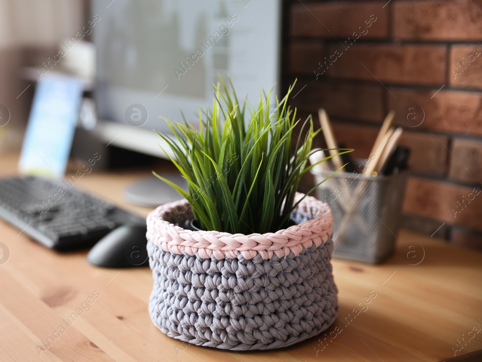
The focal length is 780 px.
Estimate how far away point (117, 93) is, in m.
1.117
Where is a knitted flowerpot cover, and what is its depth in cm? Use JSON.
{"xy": [243, 280], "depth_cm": 61.5}
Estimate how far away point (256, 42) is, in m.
0.855
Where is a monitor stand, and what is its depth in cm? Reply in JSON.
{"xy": [155, 191], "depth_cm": 101.1}
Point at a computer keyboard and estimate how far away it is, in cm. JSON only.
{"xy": [50, 211], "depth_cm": 90.0}
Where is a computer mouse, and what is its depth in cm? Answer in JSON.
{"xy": [121, 248], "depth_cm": 77.9}
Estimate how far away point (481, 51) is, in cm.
80.7
